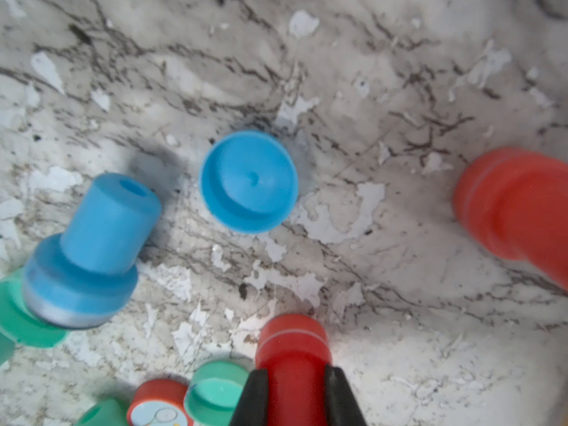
### What would you say the width of the blue cap near (x=249, y=174) is? Use a full sentence.
A grasp on the blue cap near (x=249, y=174) requires a jaw opening of about 2.6 centimetres.

### How far into the scene is the blue cap near (x=249, y=174), counting from the camera? Use a full sentence.
The camera sees the blue cap near (x=249, y=174) at a depth of 8.5 centimetres.

